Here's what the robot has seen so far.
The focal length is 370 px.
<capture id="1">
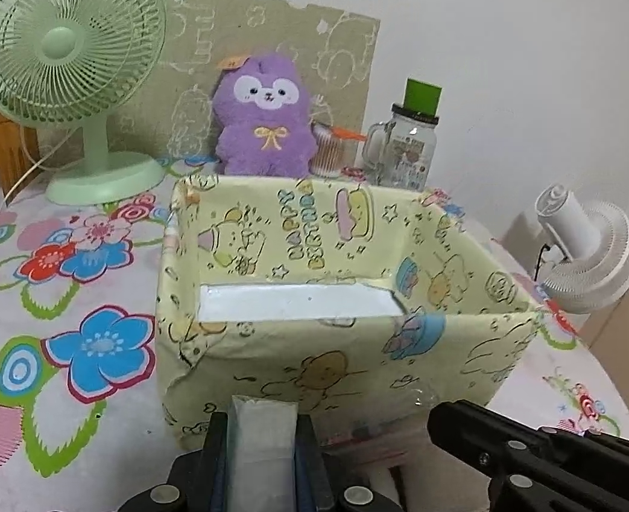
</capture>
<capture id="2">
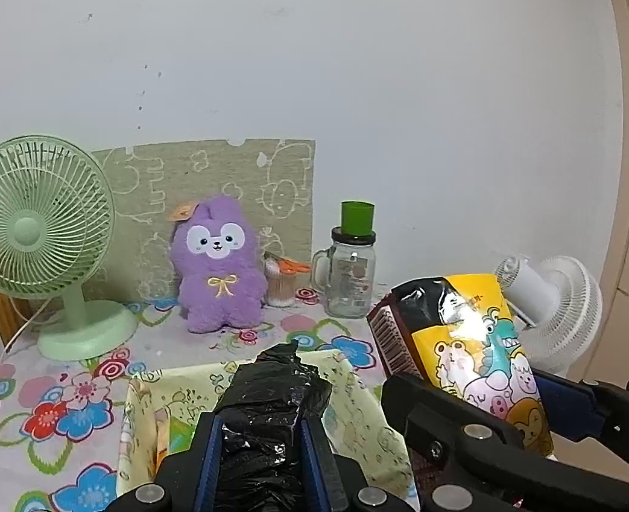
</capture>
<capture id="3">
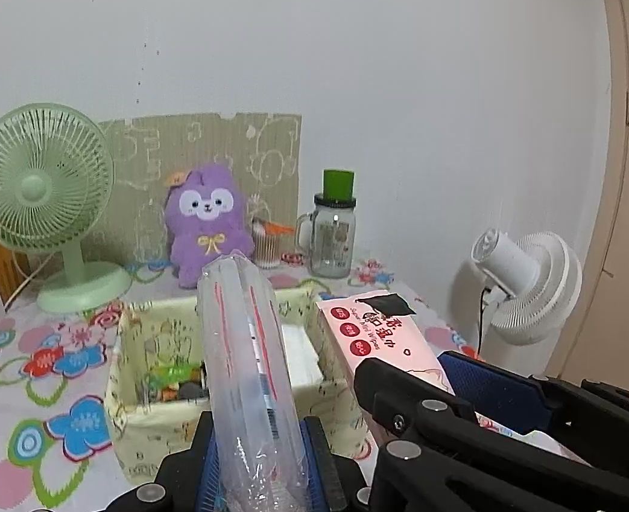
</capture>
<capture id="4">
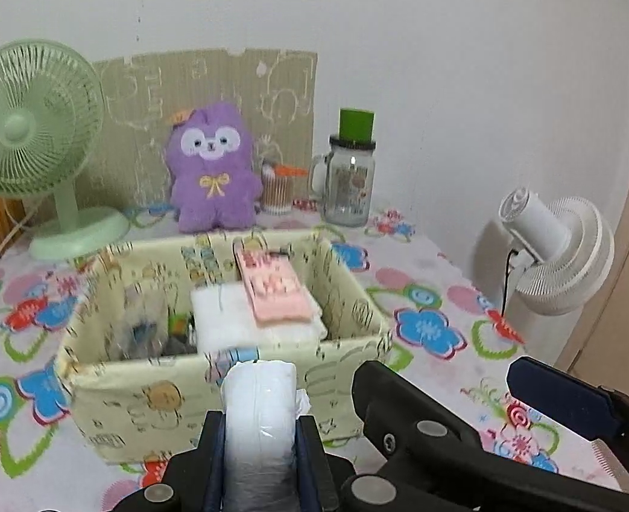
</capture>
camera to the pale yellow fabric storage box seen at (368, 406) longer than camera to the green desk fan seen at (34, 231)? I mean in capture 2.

No

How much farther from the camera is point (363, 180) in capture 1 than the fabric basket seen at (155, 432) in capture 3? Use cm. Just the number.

40.6

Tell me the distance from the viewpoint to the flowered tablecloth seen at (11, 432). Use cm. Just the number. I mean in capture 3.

24.8

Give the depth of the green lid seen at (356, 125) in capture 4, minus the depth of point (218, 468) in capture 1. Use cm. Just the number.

46.0

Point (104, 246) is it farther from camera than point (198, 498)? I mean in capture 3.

Yes

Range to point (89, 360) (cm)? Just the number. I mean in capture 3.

38.1

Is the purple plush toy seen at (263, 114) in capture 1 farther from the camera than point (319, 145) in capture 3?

No

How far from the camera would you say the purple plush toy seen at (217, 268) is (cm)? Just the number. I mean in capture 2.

54.1

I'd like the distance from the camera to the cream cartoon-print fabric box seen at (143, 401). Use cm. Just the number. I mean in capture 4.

17.2

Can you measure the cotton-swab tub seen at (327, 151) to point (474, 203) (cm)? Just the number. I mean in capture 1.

40.4

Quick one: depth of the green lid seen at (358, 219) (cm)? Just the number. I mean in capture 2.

57.0

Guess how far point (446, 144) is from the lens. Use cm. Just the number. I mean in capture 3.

80.5

